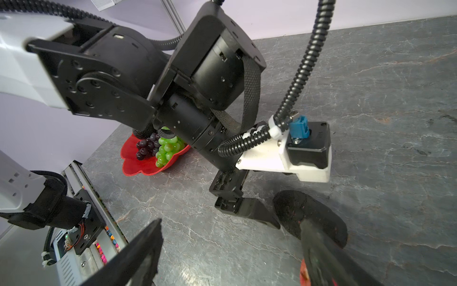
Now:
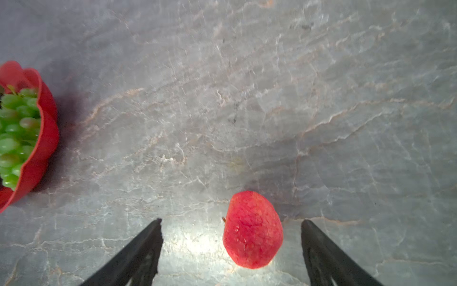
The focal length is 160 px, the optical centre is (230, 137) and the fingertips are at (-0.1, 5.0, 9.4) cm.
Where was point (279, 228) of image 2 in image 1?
out of view
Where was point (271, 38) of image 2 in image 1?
[381, 148]
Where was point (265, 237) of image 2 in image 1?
out of view
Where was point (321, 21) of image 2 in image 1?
[440, 153]
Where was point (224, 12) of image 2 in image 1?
[340, 113]
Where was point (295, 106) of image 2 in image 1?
[395, 214]
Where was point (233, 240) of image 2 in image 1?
out of view
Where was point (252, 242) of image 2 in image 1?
out of view
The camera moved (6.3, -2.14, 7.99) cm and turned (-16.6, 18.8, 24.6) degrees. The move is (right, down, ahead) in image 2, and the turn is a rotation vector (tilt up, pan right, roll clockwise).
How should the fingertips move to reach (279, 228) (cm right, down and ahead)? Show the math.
Match in image 1: out of view, so can't triangulate
Depth by eye ≈ 13.6 cm
Right of the camera ≈ 4.2 cm
Down from the camera ≈ 7.2 cm
Offset = (right, down, depth) − fingertips = (4.2, 7.2, 13.6) − (-0.1, 5.0, 9.4) = (4.3, 2.2, 4.2) cm
Between the fingers? no
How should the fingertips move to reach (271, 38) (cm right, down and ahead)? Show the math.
Match in image 1: (381, 148)
Lens distortion: small
With the camera's turn undone = (381, 148) rotated by (16.6, -18.8, -24.6) degrees = (294, 59)
Disparity in x = 294 − 271 = 23 px
Pixels from centre = 294 − 230 = 64 px
Depth = (focal length × move right − pixels from centre × move ahead) ÷ disparity = (160 × 6.3 − 64 × 7.99) ÷ 23 = (1008 − 511.36) ÷ 23 = 496.64 ÷ 23 = 21.6 cm
Right of the camera ≈ 5.5 cm
Down from the camera ≈ -12.4 cm
Offset = (right, down, depth) − fingertips = (5.5, -12.4, 21.6) − (-0.1, 5.0, 9.4) = (5.6, -17.4, 12.2) cm
Between the fingers? no
